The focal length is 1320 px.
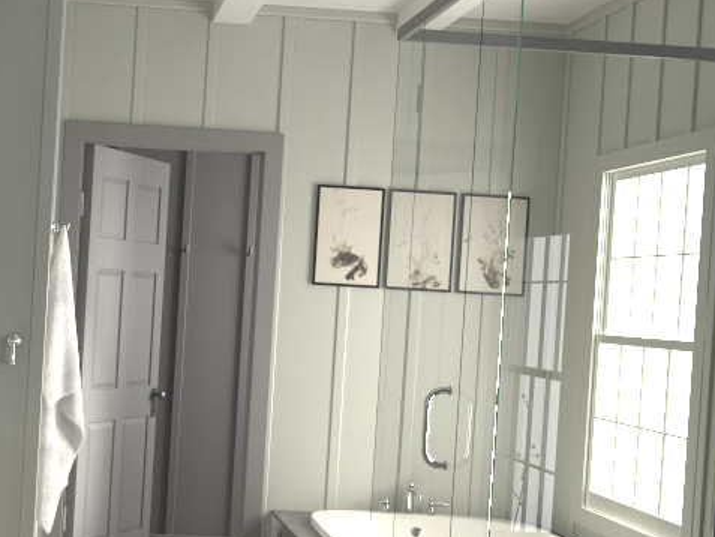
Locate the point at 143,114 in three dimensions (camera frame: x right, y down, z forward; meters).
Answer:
(-0.97, -0.71, 6.02)

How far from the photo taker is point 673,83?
3455 millimetres

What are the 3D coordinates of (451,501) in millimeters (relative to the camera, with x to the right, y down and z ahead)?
(249, 628, 3643)

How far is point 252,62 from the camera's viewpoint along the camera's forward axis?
20.1 feet

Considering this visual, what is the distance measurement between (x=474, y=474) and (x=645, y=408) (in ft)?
1.45

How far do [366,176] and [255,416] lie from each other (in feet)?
4.00

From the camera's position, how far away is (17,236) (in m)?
4.90

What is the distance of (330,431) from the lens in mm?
6183

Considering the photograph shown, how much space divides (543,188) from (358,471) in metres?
3.09

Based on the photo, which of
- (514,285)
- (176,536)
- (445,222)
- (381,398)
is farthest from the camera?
(176,536)

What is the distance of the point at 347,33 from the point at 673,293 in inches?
123

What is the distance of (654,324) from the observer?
3437 millimetres

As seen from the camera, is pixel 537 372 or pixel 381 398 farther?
pixel 381 398

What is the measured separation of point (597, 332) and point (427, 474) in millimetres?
748

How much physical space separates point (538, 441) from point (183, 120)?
3.16 m

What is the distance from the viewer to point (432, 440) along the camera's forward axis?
152 inches

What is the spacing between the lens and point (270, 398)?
6122 mm

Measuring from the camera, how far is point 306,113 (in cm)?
619

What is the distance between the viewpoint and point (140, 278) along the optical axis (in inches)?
256

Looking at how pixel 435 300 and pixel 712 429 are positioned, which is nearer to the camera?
pixel 712 429

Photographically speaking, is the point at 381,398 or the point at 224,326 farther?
the point at 224,326

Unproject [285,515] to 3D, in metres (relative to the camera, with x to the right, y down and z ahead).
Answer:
(-0.32, 1.12, 6.01)

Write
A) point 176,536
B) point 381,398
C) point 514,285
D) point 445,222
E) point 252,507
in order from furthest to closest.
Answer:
point 176,536 > point 252,507 > point 381,398 > point 445,222 > point 514,285
